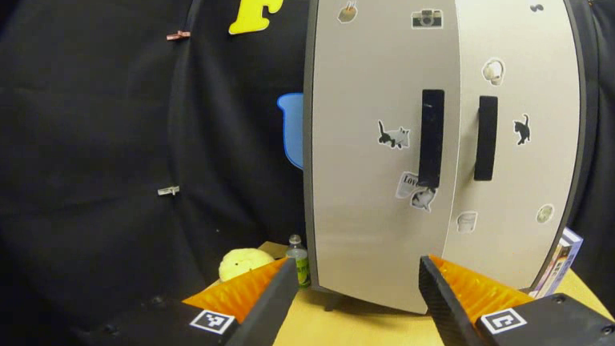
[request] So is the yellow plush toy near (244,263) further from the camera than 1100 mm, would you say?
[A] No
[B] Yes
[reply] [A]
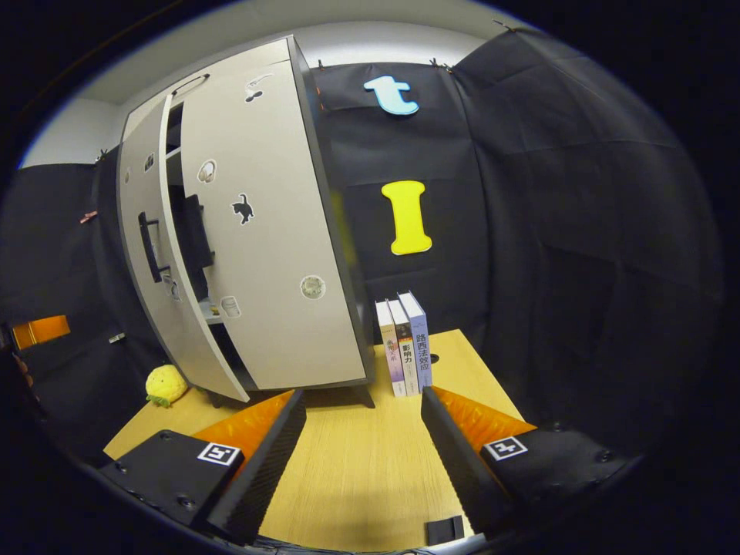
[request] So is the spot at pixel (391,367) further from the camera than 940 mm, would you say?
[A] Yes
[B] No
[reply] [B]
